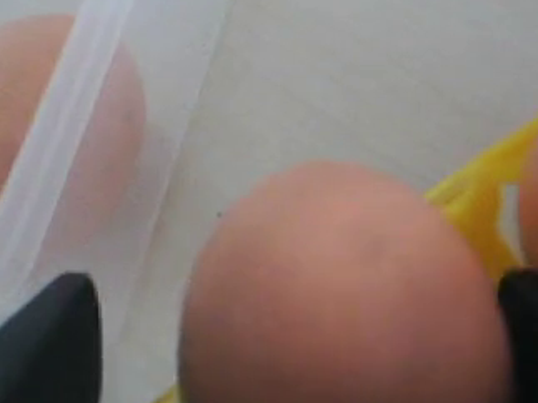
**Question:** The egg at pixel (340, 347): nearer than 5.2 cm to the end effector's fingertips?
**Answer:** Yes.

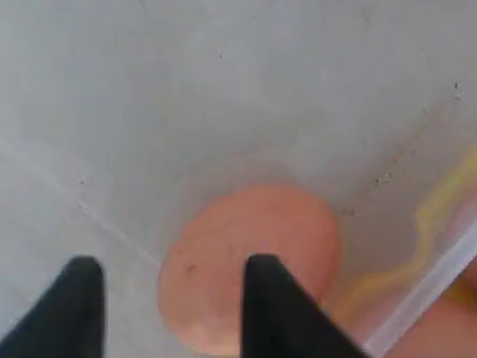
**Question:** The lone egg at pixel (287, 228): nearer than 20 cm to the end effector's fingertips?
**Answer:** Yes.

